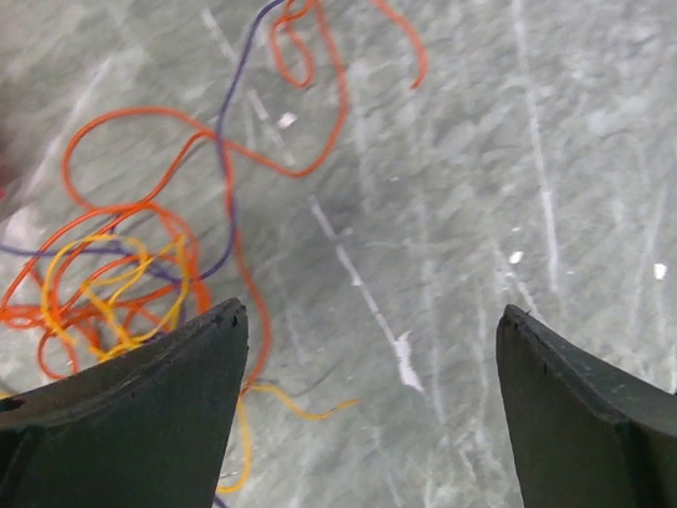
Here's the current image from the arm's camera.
By my estimate, pixel x=29, y=299 is 0.23 m from the camera.
Out of pixel x=113, y=451 and pixel x=312, y=261, the one further from the camera is pixel x=312, y=261.
Of pixel x=251, y=278 and pixel x=625, y=178, the one with the larger depth is pixel x=625, y=178.
The camera is separated from pixel x=495, y=489 by 0.29 m.
The camera is separated from pixel x=388, y=27 by 0.27 m.
